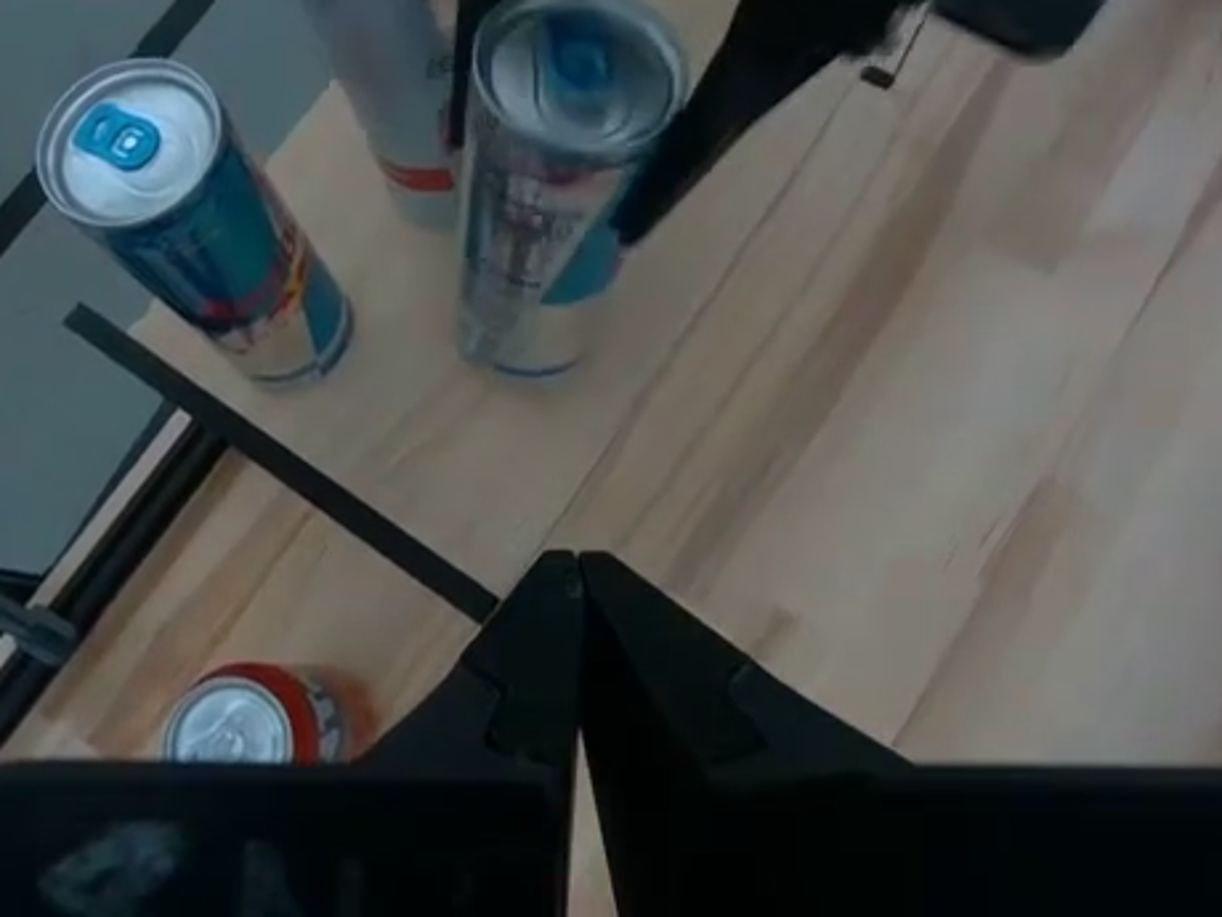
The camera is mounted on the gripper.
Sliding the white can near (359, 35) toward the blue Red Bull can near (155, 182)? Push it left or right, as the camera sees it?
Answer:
Left
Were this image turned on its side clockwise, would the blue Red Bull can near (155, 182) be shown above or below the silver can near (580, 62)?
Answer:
Above
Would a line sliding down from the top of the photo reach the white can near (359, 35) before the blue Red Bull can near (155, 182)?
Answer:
Yes
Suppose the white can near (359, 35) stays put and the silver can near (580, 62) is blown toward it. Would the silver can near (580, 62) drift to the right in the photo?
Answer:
No
